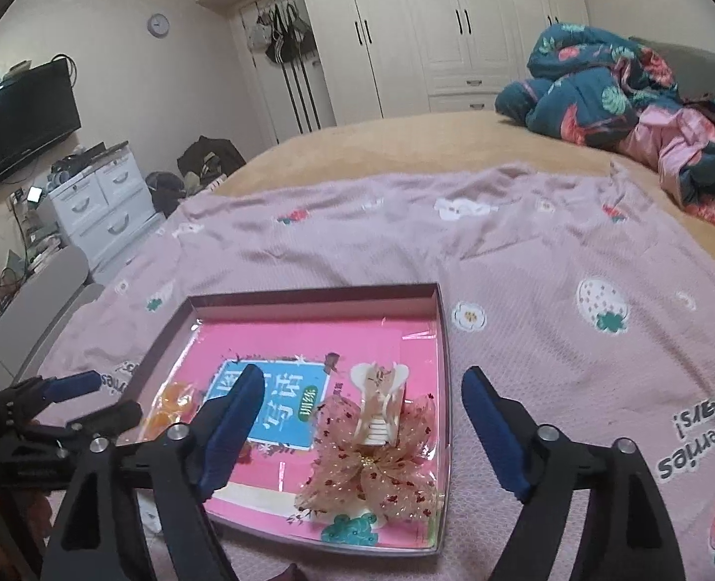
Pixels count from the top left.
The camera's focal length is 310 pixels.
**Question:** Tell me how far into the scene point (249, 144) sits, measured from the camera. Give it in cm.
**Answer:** The distance between the lens and point (249, 144) is 276.6 cm.

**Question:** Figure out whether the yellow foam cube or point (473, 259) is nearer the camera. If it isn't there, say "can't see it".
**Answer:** can't see it

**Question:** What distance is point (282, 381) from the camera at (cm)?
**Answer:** From the look of it, point (282, 381) is 26.4 cm from the camera.

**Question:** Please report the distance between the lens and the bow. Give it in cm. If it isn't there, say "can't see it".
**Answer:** The bow is at a depth of 16.6 cm.

